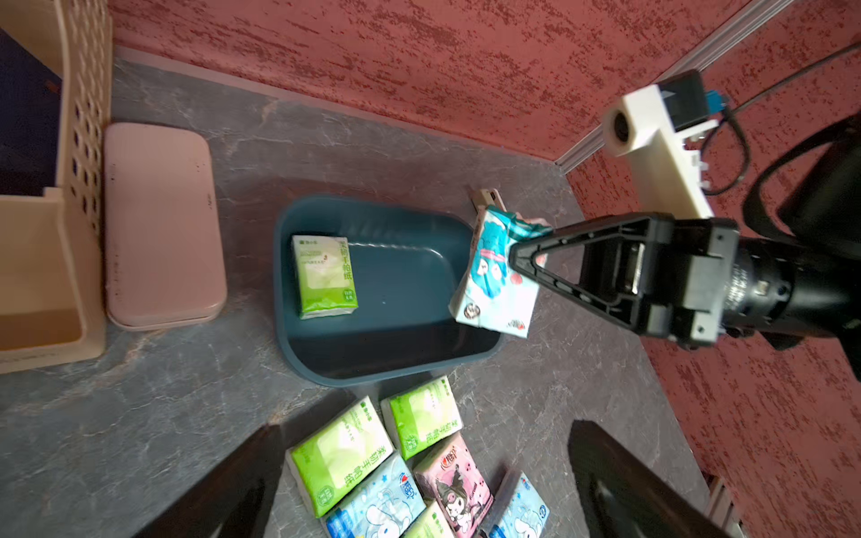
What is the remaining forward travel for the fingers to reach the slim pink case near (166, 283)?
13.3 centimeters
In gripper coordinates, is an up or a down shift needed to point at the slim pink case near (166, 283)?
down
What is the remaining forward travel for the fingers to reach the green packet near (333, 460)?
8.7 centimeters
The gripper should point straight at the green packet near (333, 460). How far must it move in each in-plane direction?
7.4 centimeters to the left, 14.9 centimeters down
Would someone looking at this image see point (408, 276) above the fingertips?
yes
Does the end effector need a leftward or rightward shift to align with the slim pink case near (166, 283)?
left
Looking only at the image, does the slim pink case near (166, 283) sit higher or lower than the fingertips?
higher
